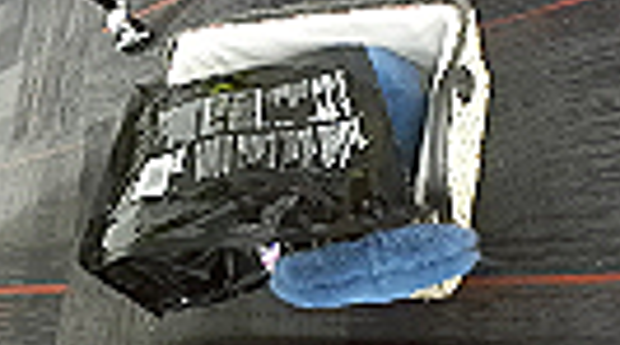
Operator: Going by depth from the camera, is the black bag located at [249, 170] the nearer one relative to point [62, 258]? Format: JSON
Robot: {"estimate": true}
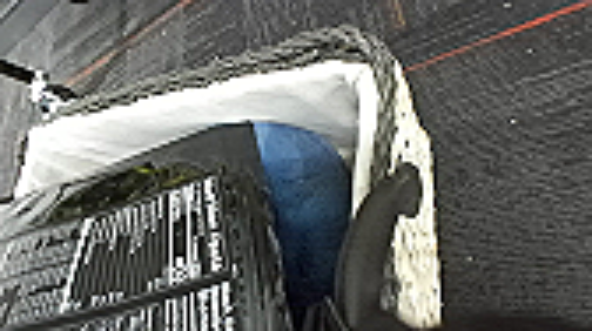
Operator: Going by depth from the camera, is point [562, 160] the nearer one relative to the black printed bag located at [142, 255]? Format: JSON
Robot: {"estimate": false}
